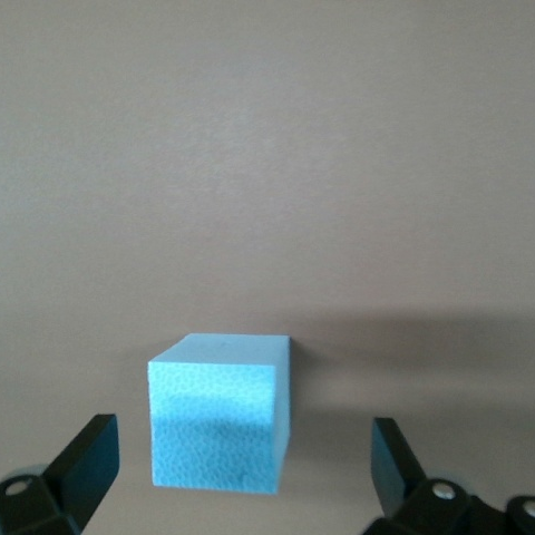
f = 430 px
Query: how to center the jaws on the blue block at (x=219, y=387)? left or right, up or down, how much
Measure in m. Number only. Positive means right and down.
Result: (-0.013, -0.009)
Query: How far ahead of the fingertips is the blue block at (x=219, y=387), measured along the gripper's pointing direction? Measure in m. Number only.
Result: 0.015
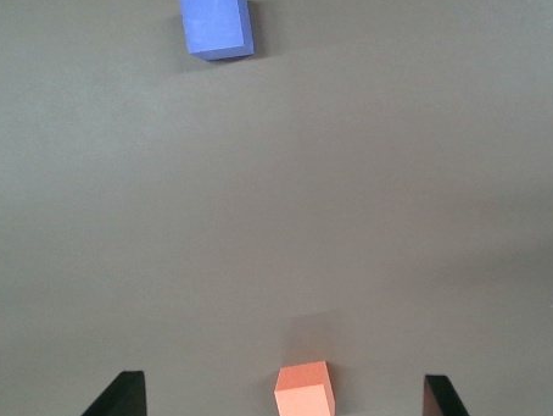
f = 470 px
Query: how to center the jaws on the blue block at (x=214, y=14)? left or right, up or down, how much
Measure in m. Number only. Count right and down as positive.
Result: (-0.093, -0.223)
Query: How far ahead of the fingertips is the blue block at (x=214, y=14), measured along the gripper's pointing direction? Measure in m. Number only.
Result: 0.345
